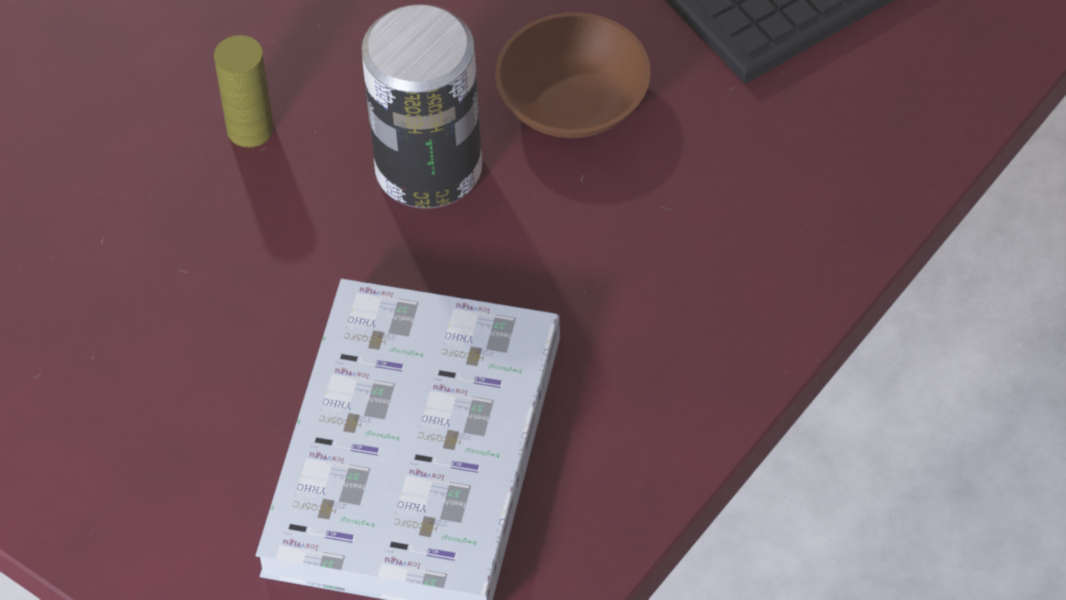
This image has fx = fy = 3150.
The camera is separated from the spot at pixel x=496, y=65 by 1.96 metres.
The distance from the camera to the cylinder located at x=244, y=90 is 1.92 metres.
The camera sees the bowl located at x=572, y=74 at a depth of 1.98 metres.
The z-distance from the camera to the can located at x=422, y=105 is 1.84 metres.
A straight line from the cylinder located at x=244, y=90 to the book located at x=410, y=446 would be 0.26 metres long.
